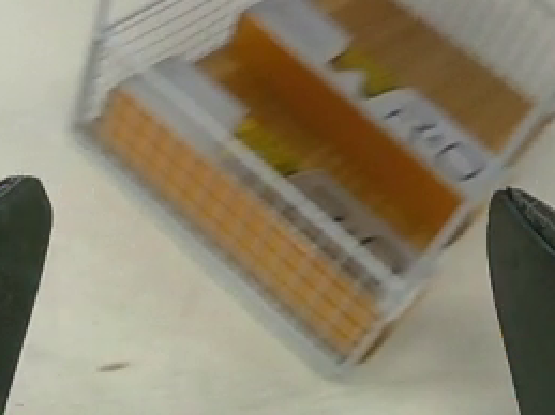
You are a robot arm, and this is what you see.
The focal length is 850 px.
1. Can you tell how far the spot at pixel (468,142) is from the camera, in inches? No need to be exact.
Around 19 inches.
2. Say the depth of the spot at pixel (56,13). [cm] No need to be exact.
Around 52 centimetres.
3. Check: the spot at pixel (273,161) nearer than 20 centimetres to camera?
No.
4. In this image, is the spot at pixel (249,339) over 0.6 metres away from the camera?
No.
